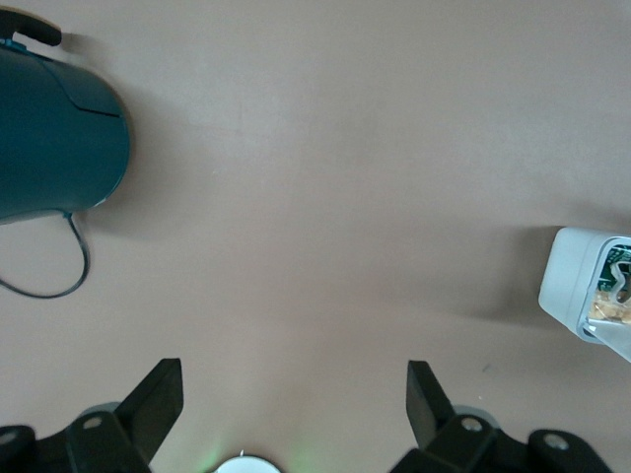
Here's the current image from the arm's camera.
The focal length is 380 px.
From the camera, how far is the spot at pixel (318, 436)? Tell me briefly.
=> 70.5 cm.
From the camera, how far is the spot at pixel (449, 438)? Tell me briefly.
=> 10.1 cm.
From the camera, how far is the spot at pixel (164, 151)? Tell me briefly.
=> 61.5 cm.
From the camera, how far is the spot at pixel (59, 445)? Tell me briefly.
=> 10.6 cm.
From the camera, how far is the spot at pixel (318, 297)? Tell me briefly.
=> 65.1 cm.
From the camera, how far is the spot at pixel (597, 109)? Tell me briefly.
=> 56.9 cm.
